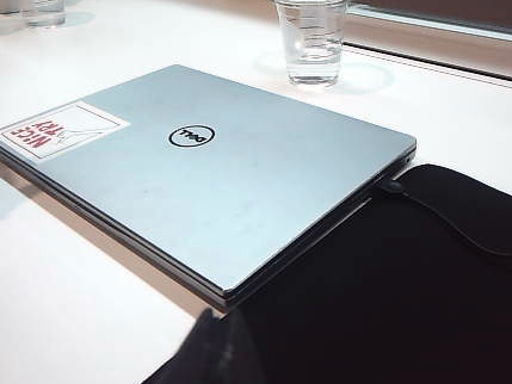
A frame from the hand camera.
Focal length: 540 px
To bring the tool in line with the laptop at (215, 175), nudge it left.
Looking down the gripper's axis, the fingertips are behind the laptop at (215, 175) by 0.274 metres.
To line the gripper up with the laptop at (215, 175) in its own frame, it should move 0.043 metres left and 0.175 metres down.
